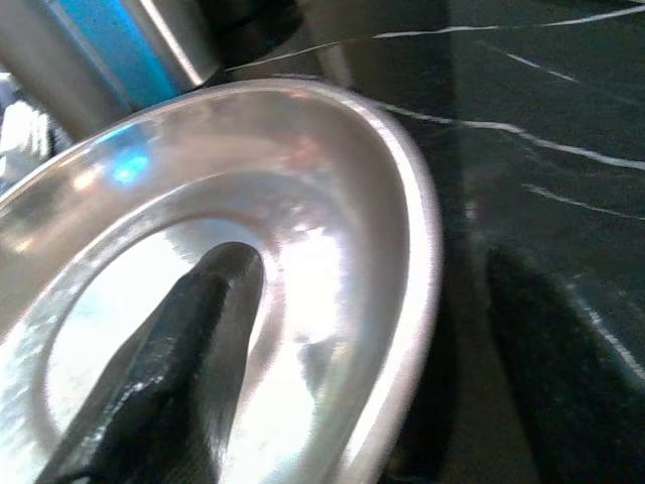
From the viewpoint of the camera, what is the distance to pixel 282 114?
163 mm

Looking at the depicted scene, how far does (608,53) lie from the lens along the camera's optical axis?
5.98 inches

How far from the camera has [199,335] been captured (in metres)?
0.064

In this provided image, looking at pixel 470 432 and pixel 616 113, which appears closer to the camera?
pixel 470 432

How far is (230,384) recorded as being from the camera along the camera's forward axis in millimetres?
74

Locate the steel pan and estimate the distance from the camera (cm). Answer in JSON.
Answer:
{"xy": [302, 261], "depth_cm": 14.5}

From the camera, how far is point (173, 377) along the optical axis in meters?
0.058

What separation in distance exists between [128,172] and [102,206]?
0.069ft

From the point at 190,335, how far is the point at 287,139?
117mm

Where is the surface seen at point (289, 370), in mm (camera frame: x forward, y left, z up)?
(119, 9, -40)

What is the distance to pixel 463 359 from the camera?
0.096m

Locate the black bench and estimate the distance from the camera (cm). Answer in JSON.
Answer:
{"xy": [544, 202], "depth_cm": 12.1}

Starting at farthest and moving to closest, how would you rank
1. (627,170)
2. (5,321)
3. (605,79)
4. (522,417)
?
(5,321) > (605,79) > (627,170) > (522,417)

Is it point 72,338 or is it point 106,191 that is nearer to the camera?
point 72,338

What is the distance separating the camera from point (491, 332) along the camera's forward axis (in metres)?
0.095

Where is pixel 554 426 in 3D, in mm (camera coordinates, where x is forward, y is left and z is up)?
(67, -39, -32)

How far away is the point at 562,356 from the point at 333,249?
3.36 inches

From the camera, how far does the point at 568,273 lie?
75 mm

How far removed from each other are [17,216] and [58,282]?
3.5 centimetres
